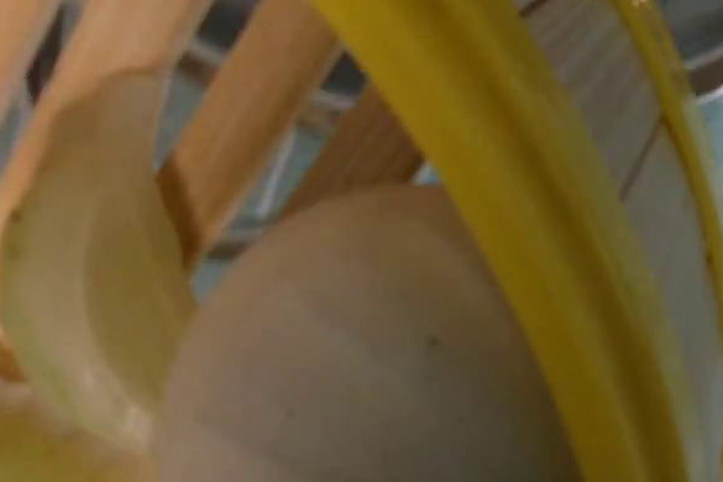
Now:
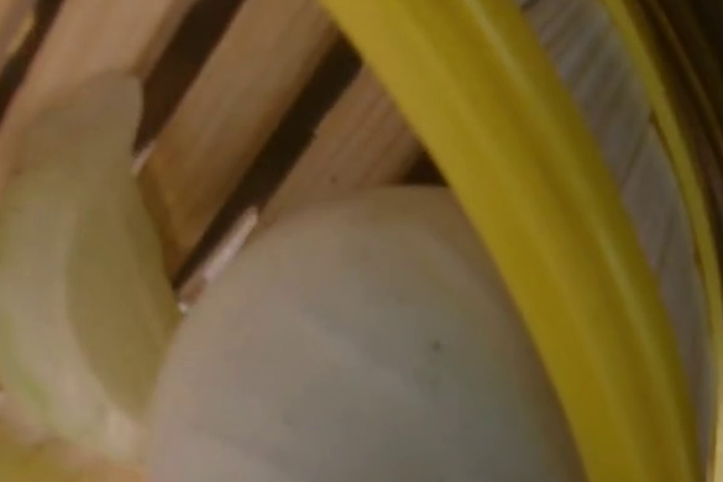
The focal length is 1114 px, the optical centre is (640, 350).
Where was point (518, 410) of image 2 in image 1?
moved
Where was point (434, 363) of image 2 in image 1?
moved
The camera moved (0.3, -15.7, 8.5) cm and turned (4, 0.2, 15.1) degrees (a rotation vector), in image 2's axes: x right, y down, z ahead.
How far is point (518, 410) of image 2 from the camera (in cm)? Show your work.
Match in image 1: it moved, so can't triangulate
Depth ≈ 9.4 cm
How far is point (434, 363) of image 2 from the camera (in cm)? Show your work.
Match in image 1: it moved, so can't triangulate
Depth ≈ 9.4 cm
